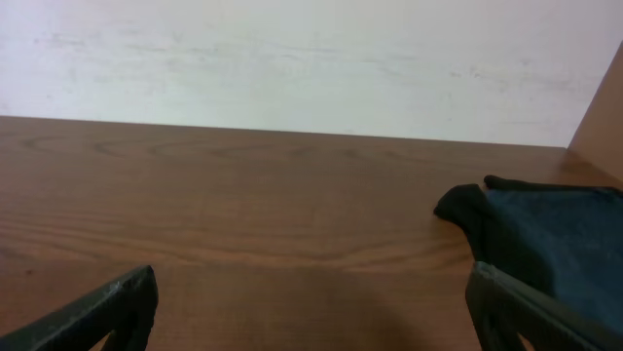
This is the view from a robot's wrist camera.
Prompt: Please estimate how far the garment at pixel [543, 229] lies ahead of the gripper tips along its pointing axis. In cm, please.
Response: roughly 20.6cm

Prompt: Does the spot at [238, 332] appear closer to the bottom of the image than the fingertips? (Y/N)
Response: Y

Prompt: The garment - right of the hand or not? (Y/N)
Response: Y

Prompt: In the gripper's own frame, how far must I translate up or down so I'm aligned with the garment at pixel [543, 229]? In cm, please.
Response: down: 11.9cm

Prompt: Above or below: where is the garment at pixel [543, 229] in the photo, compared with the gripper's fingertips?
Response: above

